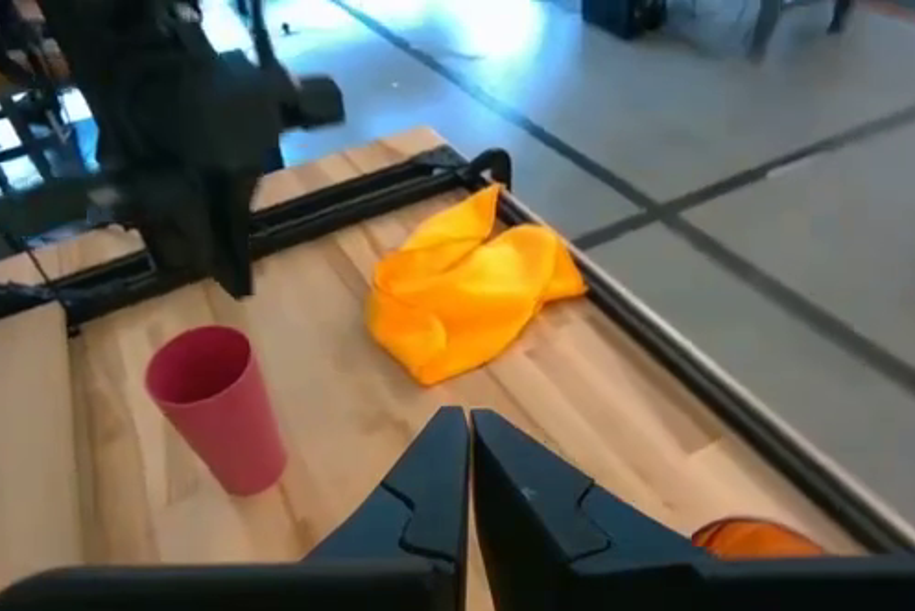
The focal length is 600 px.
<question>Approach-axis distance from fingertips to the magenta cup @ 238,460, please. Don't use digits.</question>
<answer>Thirty centimetres.</answer>
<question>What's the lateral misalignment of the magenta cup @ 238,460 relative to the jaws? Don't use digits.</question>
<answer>Fifteen centimetres to the left.</answer>
